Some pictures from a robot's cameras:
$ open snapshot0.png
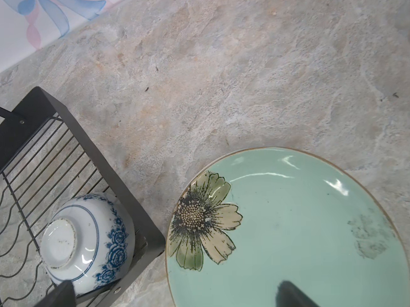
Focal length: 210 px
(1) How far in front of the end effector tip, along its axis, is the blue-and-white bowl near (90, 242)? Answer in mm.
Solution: 89 mm.
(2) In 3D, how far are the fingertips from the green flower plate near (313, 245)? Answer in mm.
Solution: 175 mm.
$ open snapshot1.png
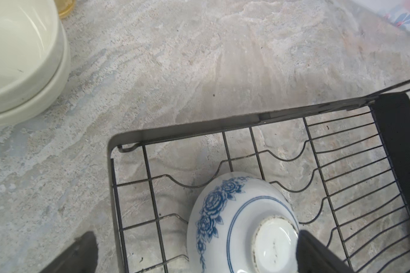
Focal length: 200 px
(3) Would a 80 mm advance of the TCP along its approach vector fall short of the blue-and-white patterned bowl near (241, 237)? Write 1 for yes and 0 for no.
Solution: 0
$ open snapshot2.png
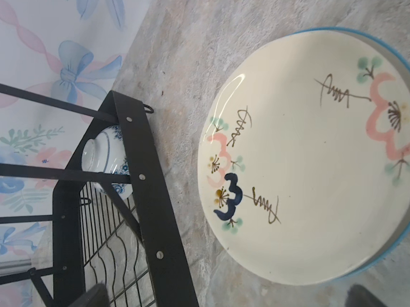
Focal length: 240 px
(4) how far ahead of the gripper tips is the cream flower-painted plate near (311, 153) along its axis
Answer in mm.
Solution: 128 mm.
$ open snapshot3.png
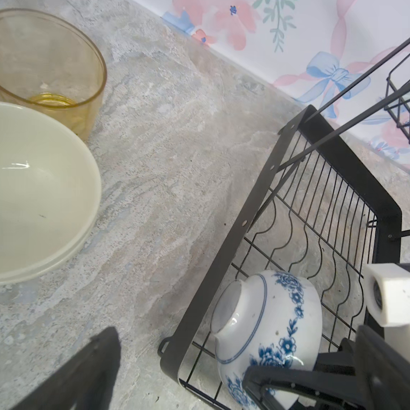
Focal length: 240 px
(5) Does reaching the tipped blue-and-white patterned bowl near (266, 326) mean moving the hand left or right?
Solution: Right.
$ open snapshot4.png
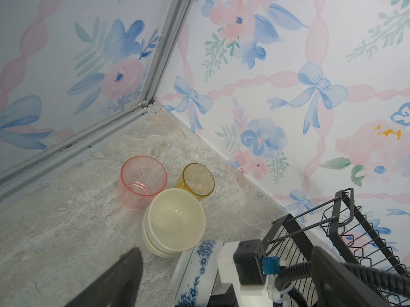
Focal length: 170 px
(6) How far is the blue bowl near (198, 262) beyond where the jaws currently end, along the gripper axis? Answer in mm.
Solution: 91 mm.
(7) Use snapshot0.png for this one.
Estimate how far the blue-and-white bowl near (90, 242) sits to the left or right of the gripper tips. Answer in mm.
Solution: 79 mm left.
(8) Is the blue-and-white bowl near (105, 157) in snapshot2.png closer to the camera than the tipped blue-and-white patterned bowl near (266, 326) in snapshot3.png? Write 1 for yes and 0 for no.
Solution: 0
